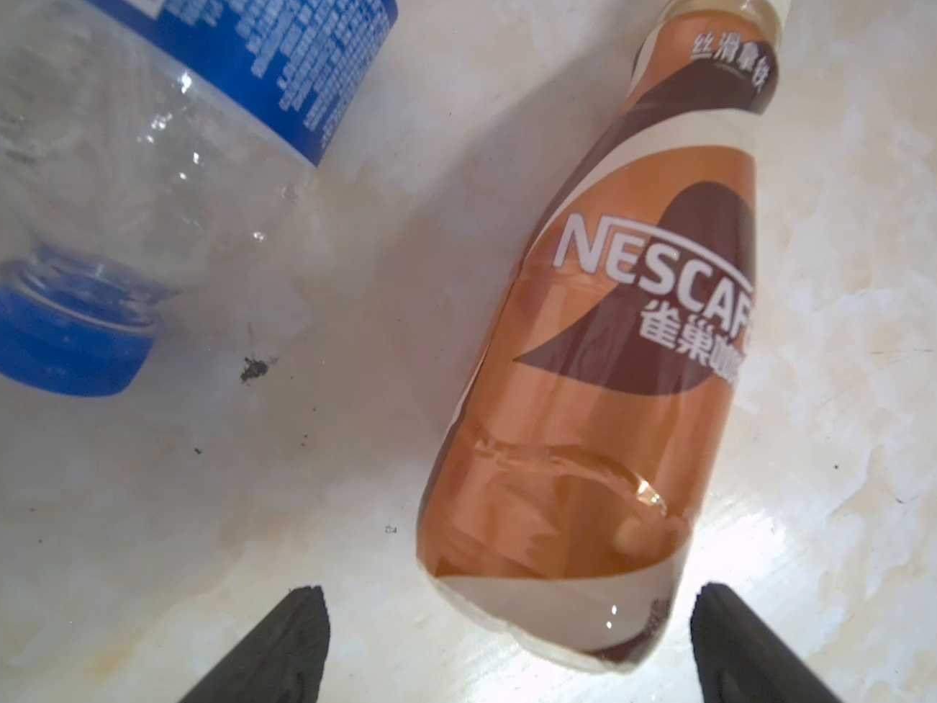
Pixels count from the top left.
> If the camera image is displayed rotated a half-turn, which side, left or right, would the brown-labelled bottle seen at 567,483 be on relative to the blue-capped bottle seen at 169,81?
Left
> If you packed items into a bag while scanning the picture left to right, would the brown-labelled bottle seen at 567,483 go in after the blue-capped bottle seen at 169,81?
Yes
